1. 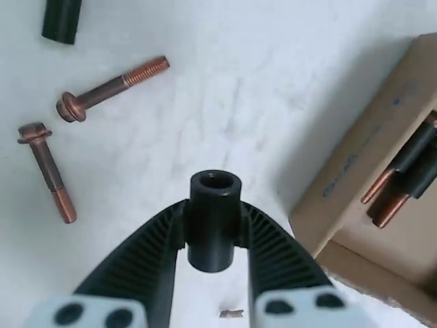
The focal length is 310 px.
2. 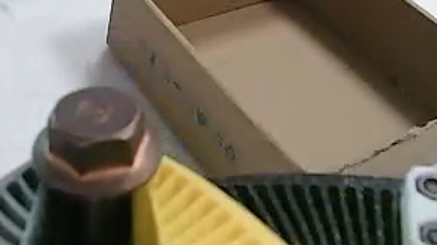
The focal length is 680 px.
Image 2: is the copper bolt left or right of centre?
left
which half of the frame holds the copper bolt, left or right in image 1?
left
